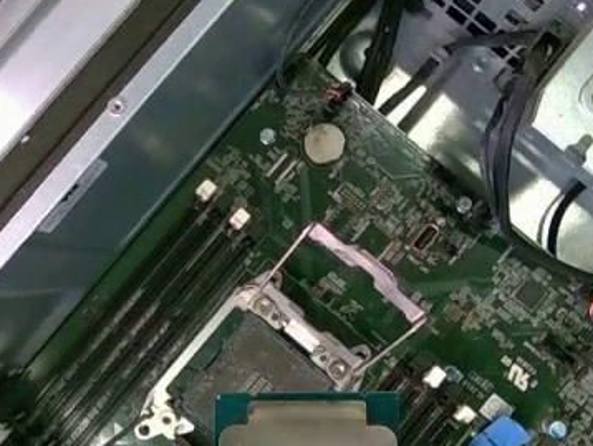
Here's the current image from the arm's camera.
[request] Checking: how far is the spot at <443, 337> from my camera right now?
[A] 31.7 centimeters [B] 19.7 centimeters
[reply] [A]
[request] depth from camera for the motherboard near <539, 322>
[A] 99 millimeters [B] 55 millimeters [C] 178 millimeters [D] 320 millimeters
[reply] [D]
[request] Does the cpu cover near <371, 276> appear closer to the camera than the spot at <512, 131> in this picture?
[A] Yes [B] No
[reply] [B]
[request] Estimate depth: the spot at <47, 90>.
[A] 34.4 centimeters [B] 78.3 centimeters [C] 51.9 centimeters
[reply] [A]
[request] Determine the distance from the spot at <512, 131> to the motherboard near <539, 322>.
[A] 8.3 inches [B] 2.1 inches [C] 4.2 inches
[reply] [C]
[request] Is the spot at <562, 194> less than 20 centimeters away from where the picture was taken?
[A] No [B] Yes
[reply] [A]
